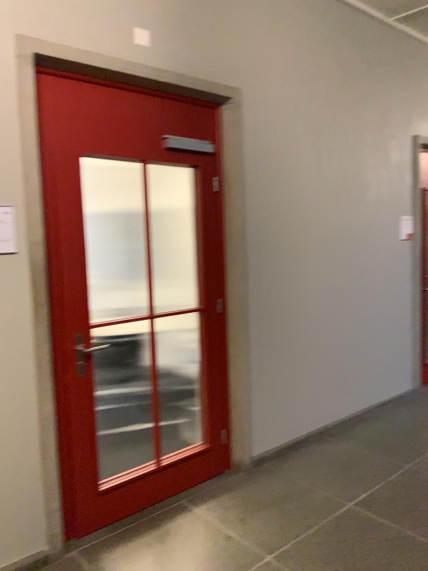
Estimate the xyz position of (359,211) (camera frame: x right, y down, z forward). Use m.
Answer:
(1.23, -0.57, 3.99)

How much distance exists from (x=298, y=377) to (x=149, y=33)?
2.48 m

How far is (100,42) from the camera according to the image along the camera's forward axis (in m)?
2.37

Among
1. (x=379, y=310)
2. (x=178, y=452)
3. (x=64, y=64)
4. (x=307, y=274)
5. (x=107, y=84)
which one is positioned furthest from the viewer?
(x=379, y=310)

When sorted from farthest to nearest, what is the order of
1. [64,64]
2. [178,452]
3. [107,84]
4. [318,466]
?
[318,466]
[178,452]
[107,84]
[64,64]

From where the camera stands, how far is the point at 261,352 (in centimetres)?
323

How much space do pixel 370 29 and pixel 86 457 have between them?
3.93 meters

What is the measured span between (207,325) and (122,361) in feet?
4.13

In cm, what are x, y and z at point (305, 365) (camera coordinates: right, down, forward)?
(70, 65, 358)

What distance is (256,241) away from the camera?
10.4ft

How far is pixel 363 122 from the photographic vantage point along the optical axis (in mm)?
3977

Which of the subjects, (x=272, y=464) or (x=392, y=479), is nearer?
(x=392, y=479)

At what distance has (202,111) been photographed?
9.68 ft

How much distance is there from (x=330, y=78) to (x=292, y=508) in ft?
9.95

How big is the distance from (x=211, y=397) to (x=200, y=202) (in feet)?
4.07

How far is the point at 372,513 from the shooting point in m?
2.62

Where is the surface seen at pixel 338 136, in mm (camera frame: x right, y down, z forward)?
(996, -1133, 3752)

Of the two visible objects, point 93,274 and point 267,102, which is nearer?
point 93,274

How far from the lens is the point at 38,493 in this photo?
2270 mm

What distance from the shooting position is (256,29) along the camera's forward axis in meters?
3.11

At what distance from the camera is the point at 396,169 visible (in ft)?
14.5

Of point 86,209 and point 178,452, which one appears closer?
point 86,209

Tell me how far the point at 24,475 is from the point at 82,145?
5.32 ft
